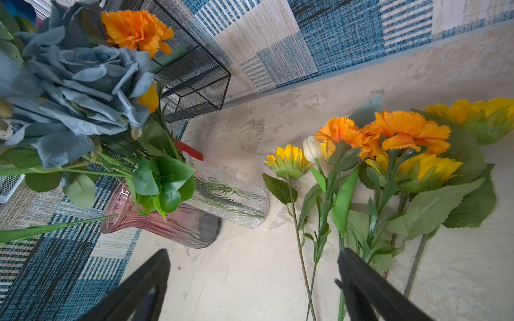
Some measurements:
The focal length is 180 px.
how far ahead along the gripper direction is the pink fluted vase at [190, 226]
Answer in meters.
0.227 m
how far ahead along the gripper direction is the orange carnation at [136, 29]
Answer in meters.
0.174 m
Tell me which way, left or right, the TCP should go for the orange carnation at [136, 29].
Left
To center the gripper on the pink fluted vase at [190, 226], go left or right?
Left
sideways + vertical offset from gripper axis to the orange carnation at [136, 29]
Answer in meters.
Left: 0.132 m and up: 0.118 m
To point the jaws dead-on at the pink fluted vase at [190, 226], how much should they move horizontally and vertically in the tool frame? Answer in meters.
Left: 0.142 m and down: 0.211 m
